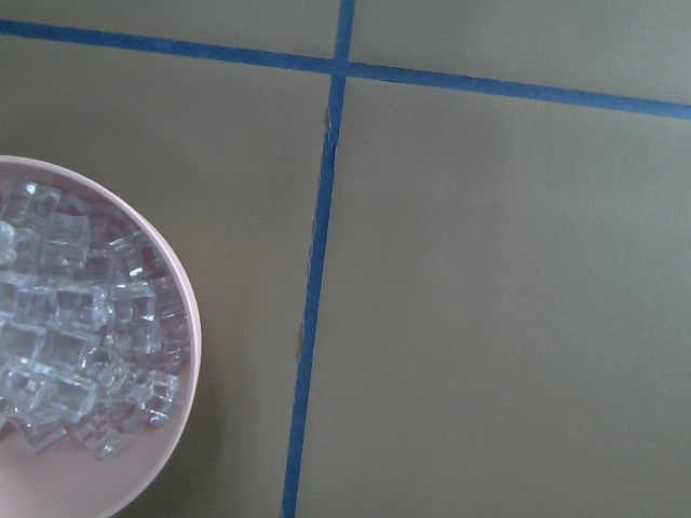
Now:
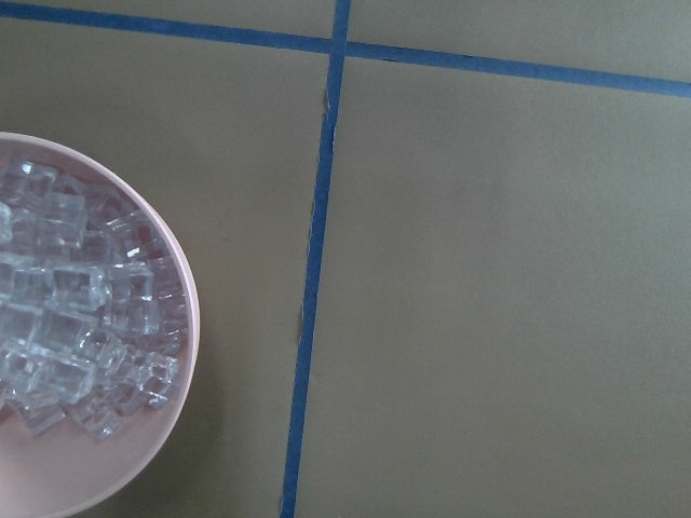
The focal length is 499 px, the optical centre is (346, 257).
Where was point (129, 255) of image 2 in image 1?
[131, 274]
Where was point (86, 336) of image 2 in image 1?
[89, 355]
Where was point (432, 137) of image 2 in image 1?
[432, 157]
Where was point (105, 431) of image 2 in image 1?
[106, 448]
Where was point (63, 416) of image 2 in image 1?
[64, 432]
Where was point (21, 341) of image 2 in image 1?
[23, 360]
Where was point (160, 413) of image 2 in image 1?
[161, 431]
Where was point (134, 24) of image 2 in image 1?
[138, 43]
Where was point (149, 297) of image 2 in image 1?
[151, 316]
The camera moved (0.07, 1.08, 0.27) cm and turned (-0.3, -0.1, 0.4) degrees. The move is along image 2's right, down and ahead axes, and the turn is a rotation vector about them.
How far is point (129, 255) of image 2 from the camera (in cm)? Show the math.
Same point in image 1: (131, 274)
Lens distortion: small
Without the rotation = (131, 274) rotated by (0.3, 0.1, -0.4) degrees = (132, 273)
Shift in y = 273 - 255 = 18 px
Pixels from centre = 273 - 257 = 16 px
Depth = (focal length * move down - pixels from centre * move ahead) / shift = (499 * 1.08 - 16 * 0.27) / 18 = (538.92 - 4.32) / 18 = 534.6 / 18 = 29.7 cm
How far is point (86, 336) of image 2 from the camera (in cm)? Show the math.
Same point in image 1: (89, 355)
Lens distortion: small
Without the rotation = (89, 355) rotated by (0.3, 0.1, -0.4) degrees = (91, 354)
Shift in y = 354 - 336 = 18 px
Pixels from centre = 354 - 257 = 97 px
Depth = (focal length * move down - pixels from centre * move ahead) / shift = (499 * 1.08 - 97 * 0.27) / 18 = (538.92 - 26.19) / 18 = 512.73 / 18 = 28.5 cm
